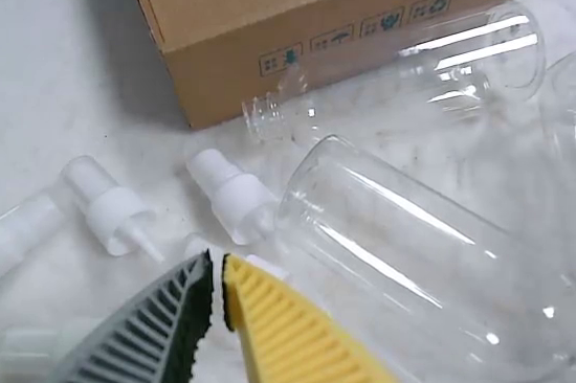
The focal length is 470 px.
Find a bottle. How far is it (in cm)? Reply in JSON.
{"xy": [456, 289], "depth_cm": 16.3}
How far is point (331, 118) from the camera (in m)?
0.189
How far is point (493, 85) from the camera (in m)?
0.189
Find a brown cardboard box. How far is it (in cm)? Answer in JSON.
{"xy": [239, 1], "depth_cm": 21.4}
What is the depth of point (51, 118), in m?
0.198
